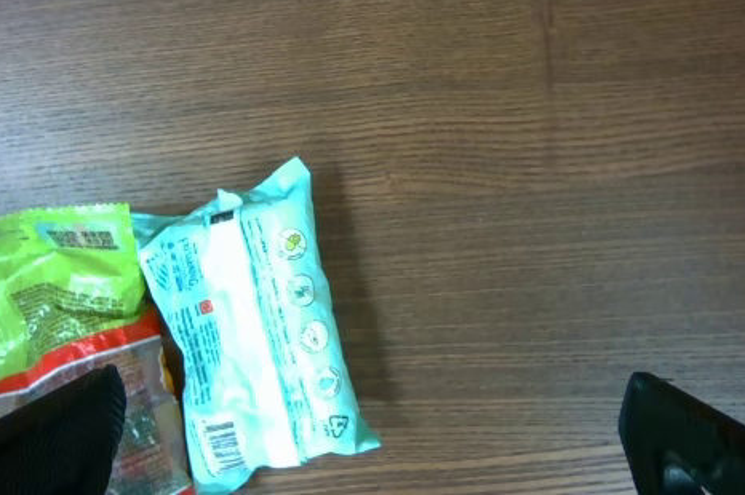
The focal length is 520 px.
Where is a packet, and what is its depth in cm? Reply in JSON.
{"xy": [229, 261], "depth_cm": 20.7}
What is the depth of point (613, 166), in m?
0.232
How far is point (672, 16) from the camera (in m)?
0.232
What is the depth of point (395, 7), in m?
0.236
